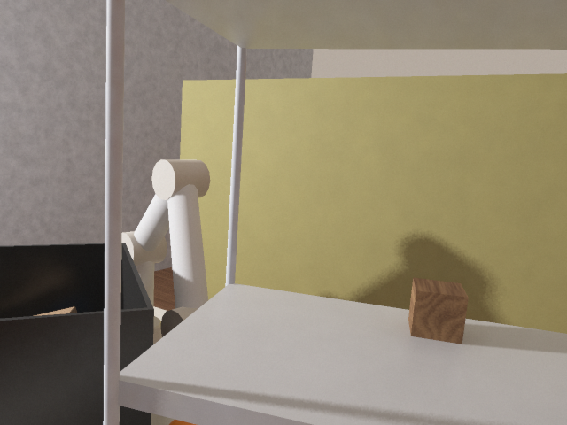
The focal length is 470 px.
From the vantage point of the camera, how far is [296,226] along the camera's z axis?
1083 millimetres

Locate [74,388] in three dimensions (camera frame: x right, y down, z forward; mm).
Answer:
(-206, 174, 450)

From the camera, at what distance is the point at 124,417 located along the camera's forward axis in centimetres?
47.6

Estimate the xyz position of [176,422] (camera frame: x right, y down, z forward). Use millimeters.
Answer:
(-128, 252, 554)

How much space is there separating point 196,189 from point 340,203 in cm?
37.9

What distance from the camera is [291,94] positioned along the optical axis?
1055 millimetres

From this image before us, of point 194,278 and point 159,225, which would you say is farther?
point 159,225

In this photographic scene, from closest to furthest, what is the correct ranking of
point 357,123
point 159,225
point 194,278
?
point 194,278, point 159,225, point 357,123

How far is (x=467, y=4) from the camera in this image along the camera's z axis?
0.269m

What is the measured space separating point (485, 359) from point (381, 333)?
0.072m

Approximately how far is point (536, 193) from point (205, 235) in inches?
29.41

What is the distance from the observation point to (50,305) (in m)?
0.703

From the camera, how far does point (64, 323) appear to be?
1.431ft

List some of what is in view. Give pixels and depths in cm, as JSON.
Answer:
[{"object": "cube", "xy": [438, 310], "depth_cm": 35.8}]

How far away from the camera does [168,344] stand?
12.43 inches

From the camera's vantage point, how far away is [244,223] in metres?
1.149

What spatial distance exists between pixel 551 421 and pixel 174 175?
1.912ft
